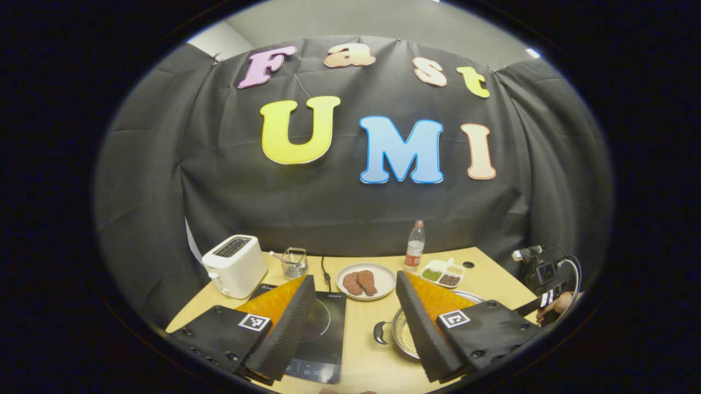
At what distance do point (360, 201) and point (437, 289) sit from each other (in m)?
0.60

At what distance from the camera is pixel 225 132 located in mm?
616

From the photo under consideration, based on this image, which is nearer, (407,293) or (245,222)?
(407,293)

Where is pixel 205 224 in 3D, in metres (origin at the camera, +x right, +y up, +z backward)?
(-0.804, -0.161, -0.712)

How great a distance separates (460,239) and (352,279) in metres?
0.56

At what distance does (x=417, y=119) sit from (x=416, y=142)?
0.418 ft

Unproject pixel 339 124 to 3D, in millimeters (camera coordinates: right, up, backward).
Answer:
(-44, 341, -650)

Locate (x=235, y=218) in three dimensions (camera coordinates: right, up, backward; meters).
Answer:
(-0.555, -0.107, -0.705)

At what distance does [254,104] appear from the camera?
24.08 inches

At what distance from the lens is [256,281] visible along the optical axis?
0.49 m

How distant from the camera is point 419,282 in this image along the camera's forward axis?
4.72 inches

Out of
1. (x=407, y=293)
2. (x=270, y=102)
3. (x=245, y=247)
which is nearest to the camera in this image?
(x=407, y=293)

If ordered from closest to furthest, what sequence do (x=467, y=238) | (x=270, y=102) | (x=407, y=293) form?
(x=407, y=293) < (x=270, y=102) < (x=467, y=238)

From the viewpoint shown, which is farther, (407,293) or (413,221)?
(413,221)

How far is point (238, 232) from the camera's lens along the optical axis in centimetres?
72.2

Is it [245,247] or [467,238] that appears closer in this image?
[245,247]

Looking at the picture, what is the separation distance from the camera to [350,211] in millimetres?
705

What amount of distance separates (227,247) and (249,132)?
0.54 m

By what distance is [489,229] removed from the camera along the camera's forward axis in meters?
0.69

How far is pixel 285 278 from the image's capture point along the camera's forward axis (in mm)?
558

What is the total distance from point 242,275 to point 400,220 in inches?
25.18

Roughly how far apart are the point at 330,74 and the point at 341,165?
0.52m

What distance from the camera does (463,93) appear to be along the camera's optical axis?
61.3 centimetres
